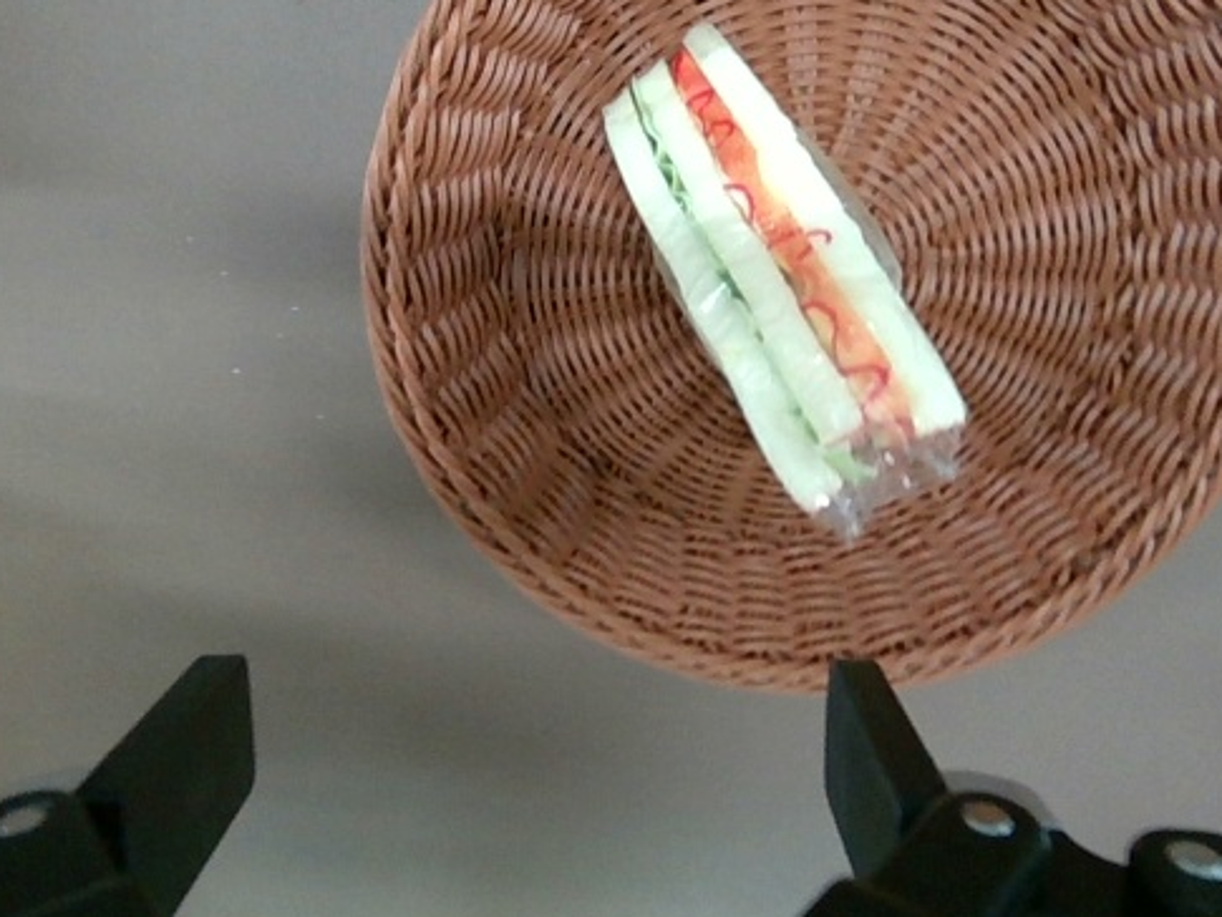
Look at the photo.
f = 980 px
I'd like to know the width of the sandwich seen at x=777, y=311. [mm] That'd be about 54 millimetres.
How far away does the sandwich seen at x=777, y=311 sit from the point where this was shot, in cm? Roughly 25.8 centimetres from the viewpoint.
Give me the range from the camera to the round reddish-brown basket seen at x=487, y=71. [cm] 30.4 centimetres from the camera.
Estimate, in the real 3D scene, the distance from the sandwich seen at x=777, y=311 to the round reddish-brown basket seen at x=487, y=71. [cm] 12.2 centimetres or so.
